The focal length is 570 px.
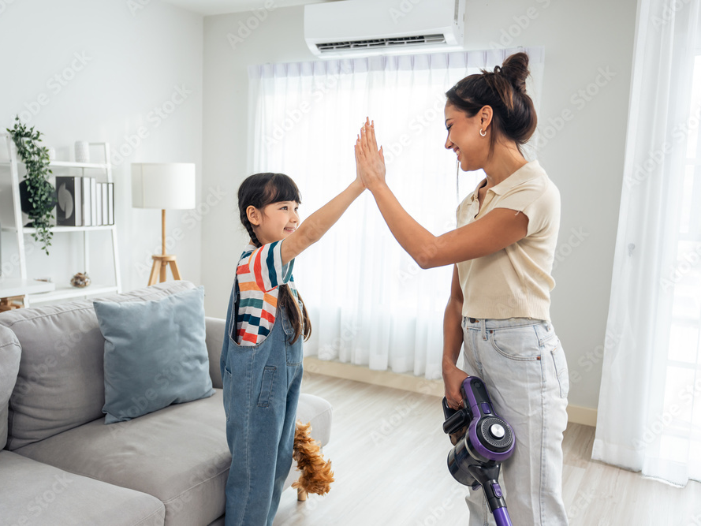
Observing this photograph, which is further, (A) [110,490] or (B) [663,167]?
(B) [663,167]

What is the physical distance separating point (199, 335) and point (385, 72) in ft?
7.34

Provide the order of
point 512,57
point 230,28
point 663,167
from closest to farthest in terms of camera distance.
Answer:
point 512,57 → point 663,167 → point 230,28

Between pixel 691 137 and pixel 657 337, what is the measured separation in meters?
0.94

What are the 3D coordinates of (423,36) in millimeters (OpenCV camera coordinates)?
(444, -1372, 3457)

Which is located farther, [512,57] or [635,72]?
[635,72]

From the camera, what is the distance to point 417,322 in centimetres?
370

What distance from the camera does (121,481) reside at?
5.57 ft

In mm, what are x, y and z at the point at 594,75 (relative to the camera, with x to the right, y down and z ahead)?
(1366, -1052, 3193)

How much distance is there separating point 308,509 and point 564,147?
2401 mm

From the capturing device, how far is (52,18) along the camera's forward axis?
11.2 feet

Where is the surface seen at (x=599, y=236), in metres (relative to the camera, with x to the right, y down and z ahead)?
(1.42, -0.15, 3.25)

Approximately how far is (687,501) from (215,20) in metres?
4.34

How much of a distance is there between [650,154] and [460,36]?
4.54 ft

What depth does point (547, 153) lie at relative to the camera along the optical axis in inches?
132

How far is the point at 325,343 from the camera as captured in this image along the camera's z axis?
161 inches

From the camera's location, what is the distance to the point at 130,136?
4.00 metres

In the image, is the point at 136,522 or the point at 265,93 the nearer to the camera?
the point at 136,522

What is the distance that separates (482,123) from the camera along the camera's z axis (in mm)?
1290

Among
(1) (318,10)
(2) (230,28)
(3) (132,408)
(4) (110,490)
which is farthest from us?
(2) (230,28)

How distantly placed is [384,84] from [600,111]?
1330 mm

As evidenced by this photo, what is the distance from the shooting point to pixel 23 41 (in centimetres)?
327

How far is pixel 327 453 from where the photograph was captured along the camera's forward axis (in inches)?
113
